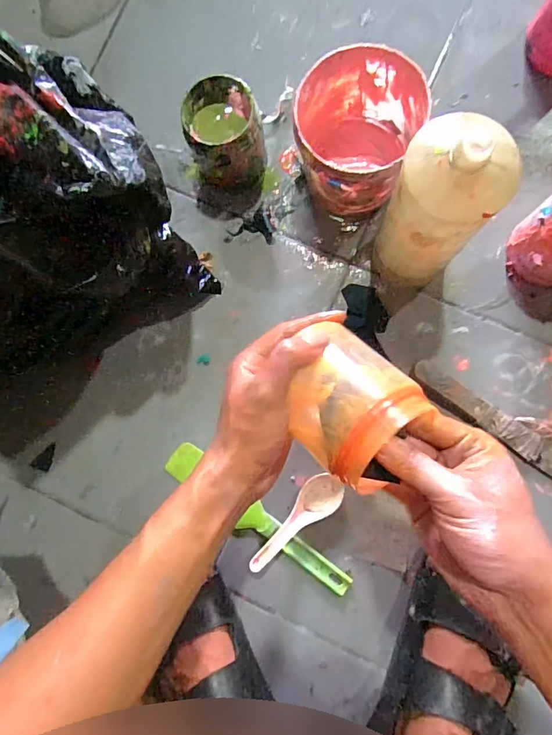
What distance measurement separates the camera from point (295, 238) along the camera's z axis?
0.560m

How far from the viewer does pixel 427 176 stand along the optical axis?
33.6 cm

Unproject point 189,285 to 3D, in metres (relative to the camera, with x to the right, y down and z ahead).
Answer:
(-0.102, -0.096, 0.540)

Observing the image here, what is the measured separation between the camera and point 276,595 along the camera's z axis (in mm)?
517

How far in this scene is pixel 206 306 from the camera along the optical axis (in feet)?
1.831

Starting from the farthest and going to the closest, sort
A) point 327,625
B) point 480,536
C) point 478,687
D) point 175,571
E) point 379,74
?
point 327,625 > point 379,74 > point 478,687 > point 175,571 > point 480,536

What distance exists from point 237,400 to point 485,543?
17.1 cm

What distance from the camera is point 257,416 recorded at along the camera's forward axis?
29.7 centimetres

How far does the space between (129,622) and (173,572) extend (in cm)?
3.5

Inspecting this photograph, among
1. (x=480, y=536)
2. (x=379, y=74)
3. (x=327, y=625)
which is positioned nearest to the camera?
(x=480, y=536)

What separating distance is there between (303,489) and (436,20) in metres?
0.588

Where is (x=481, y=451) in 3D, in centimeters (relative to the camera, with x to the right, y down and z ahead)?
(12.8, 5.2, 28.8)

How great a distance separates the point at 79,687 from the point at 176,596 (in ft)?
0.220

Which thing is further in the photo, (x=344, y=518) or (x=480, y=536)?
(x=344, y=518)

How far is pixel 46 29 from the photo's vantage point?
596 mm

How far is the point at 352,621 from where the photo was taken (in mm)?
510

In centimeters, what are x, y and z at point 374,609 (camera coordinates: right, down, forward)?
(10.9, 26.7, 50.9)

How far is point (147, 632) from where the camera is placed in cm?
27.8

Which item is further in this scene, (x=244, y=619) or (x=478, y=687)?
(x=244, y=619)

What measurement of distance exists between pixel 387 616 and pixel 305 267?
410 millimetres

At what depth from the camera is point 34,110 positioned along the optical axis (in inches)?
12.31

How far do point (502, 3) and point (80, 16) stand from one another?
0.519 m
